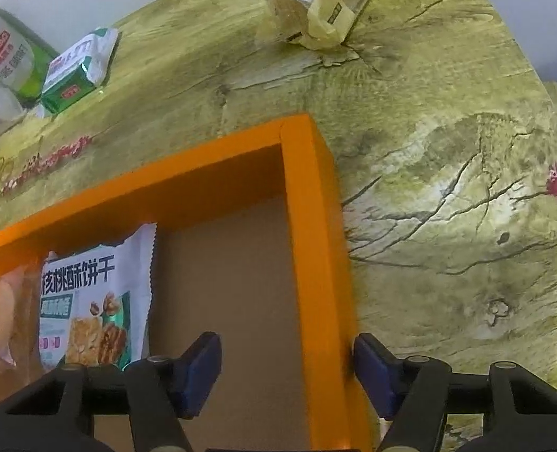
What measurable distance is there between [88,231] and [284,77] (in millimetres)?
175

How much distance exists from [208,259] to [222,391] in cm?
7.9

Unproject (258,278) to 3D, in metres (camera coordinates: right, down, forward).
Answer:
(-0.011, 0.029, 0.220)

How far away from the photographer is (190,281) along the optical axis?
0.24 meters

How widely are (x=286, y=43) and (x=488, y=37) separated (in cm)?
14.9

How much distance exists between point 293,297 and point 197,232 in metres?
0.08

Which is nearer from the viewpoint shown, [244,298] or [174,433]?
[174,433]

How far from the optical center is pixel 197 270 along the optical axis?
236 millimetres

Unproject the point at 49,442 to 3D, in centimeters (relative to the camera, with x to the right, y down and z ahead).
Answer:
(-4.1, 3.8, 5.4)

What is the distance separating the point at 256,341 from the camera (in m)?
0.21

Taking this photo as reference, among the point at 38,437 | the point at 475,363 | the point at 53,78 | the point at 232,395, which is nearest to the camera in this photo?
the point at 38,437

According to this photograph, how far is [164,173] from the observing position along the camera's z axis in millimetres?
213

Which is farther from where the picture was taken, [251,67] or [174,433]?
[251,67]

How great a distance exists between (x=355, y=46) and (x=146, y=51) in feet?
0.72

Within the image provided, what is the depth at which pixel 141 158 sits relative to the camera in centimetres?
29.9

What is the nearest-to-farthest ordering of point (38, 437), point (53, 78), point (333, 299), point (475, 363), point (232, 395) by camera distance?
point (38, 437) → point (333, 299) → point (475, 363) → point (232, 395) → point (53, 78)

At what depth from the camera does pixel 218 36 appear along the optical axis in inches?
12.67

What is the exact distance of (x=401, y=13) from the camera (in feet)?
0.84

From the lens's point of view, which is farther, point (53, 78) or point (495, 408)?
point (53, 78)

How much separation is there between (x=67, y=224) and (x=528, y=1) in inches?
23.30

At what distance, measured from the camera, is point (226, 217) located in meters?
0.24

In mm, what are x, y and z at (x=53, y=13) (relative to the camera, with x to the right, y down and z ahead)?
(-279, -267, 383)

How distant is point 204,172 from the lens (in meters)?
0.21
